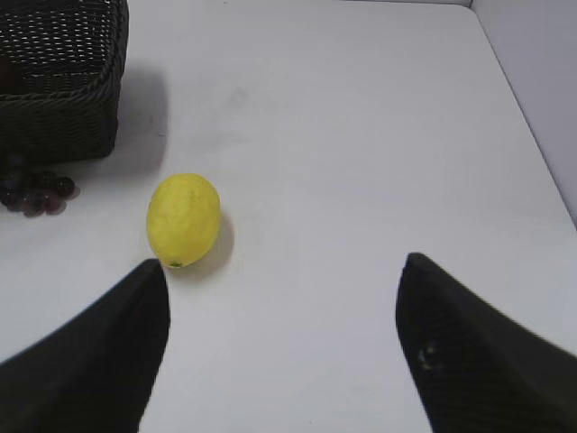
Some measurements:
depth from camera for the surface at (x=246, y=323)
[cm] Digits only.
34.8
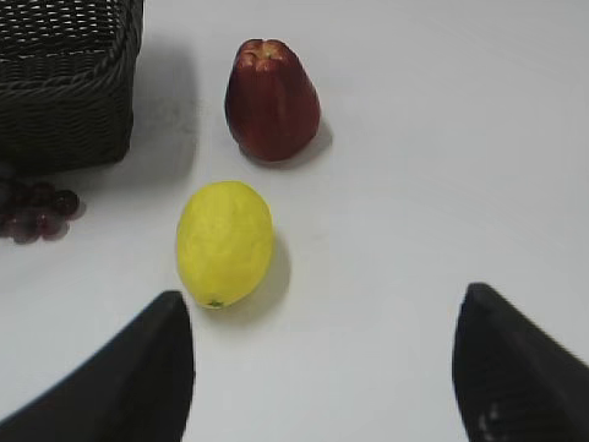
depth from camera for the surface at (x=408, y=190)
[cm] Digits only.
42.5
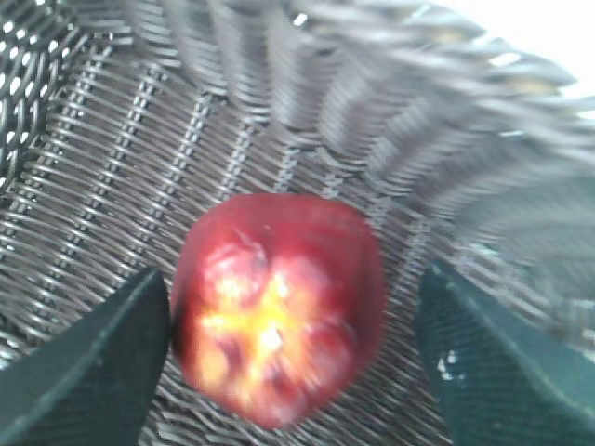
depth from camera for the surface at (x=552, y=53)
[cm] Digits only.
20.2
